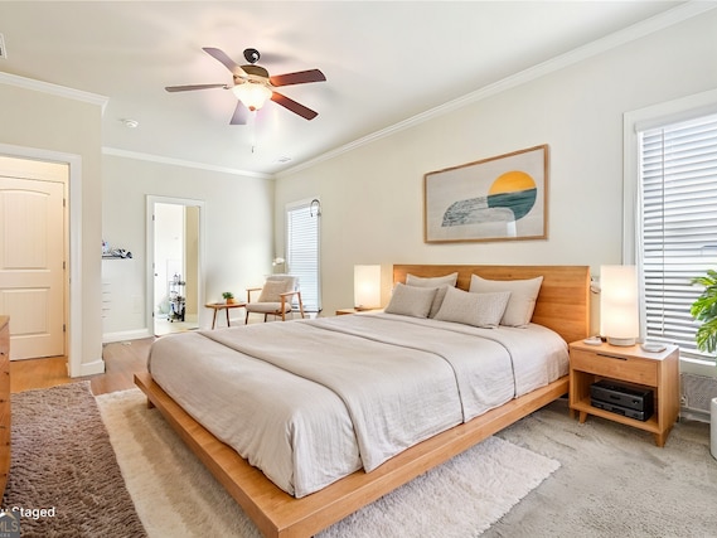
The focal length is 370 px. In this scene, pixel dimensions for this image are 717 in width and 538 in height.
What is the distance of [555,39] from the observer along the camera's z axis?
2.88m

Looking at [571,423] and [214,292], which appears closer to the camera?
[571,423]

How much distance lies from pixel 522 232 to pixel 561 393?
4.65 feet

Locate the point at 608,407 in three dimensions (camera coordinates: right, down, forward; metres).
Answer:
(1.66, 0.92, 2.55)

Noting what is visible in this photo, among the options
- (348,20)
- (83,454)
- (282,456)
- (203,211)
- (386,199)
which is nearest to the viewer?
(282,456)

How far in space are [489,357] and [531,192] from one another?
1769 millimetres

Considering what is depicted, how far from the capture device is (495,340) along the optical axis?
2531 millimetres

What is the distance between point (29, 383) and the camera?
3.37 meters

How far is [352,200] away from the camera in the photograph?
17.3 feet

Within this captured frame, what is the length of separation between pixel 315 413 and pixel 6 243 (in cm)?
470

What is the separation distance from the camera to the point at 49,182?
4298 mm

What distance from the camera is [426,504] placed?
69.2 inches

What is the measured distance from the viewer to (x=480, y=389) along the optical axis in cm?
220

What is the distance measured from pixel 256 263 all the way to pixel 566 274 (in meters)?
5.14

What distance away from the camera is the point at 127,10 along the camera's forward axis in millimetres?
2388

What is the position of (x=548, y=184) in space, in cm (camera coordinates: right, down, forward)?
(163, -73, 326)

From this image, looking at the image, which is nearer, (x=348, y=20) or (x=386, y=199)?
(x=348, y=20)

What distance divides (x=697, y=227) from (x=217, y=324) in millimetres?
6112

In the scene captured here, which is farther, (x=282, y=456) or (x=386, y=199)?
(x=386, y=199)

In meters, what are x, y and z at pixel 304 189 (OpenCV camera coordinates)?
(-0.92, -1.34, 6.20)

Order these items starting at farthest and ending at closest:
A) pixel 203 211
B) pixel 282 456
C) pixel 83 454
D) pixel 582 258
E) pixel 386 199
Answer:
1. pixel 203 211
2. pixel 386 199
3. pixel 582 258
4. pixel 83 454
5. pixel 282 456

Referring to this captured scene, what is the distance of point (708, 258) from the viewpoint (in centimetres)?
255

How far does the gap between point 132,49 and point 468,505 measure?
378 cm
